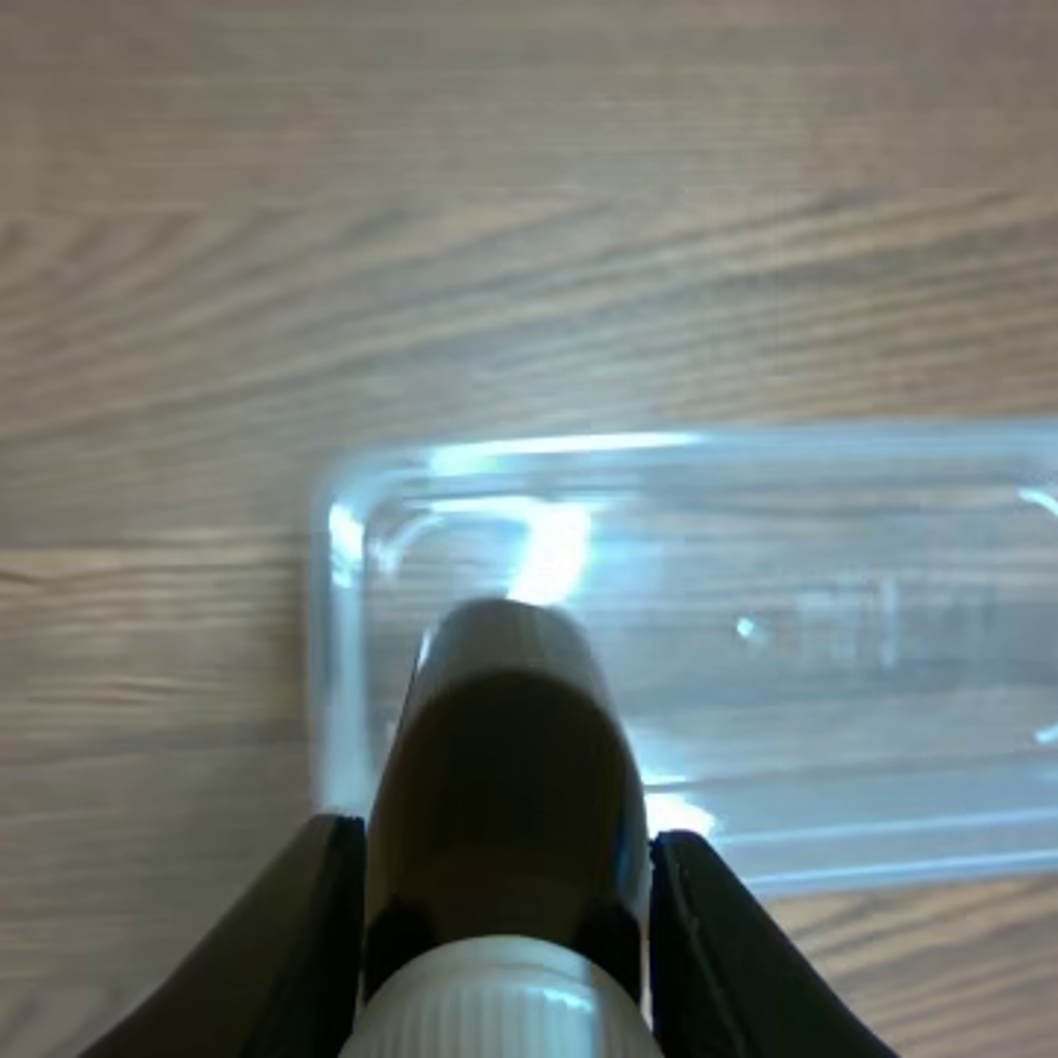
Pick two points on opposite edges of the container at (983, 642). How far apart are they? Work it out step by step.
Actual size ~ 18.2 cm
Opposite edges: (829, 428), (847, 887)
Size in the image = sqrt((847 - 829)**2 + (887 - 428)**2) = 459 px
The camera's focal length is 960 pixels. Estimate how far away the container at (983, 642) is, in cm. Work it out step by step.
Distance from the camera = focal length * actual size / size in the image = 960 * 18.2 / 459 = 38.1 cm
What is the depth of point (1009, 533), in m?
0.389
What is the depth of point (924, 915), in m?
0.377
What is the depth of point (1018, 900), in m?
0.382
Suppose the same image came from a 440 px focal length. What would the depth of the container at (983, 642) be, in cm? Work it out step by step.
Distance from the camera = focal length * actual size / size in the image = 440 * 18.2 / 459 = 17.4 cm
